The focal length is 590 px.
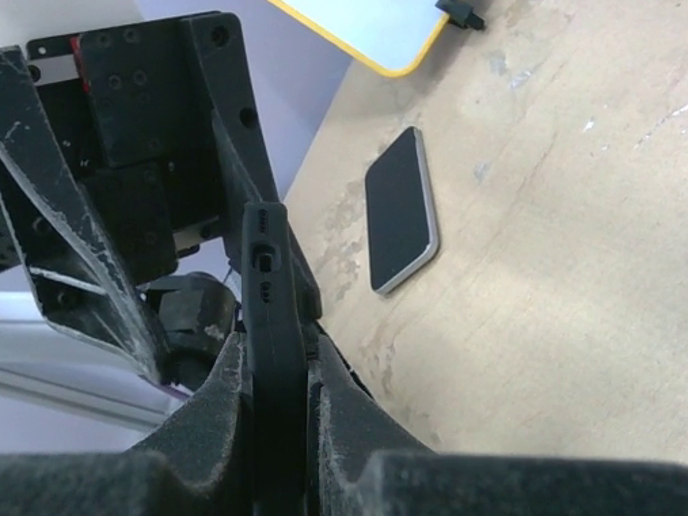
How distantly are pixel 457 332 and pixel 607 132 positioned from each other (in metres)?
0.144

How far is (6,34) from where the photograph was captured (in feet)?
0.660

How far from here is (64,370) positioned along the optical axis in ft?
2.464

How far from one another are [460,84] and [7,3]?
0.361 metres

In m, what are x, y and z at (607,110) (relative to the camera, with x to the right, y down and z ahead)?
(0.147, -0.083, 0.351)

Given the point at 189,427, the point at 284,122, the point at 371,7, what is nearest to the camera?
the point at 189,427

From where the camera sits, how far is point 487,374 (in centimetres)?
35.2

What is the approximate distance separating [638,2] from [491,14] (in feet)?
0.473

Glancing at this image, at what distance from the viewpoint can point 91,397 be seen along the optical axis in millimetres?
763

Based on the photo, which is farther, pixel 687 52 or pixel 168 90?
pixel 687 52

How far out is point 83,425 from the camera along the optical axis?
0.827 metres

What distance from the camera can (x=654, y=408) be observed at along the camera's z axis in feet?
0.867

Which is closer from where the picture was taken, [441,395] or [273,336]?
[273,336]

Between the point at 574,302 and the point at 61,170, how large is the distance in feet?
0.842

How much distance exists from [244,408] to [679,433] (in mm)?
225

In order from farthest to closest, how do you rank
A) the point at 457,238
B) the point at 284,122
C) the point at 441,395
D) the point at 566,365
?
the point at 284,122, the point at 457,238, the point at 441,395, the point at 566,365

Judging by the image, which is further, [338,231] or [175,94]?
[338,231]

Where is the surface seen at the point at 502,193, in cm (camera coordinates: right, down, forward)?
(10.2, -4.2, 39.9)

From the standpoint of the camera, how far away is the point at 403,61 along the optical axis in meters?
0.514

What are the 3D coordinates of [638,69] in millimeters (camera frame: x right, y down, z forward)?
(160, -103, 343)

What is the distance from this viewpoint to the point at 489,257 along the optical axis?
38.8 cm

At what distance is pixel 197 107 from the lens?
0.230 metres
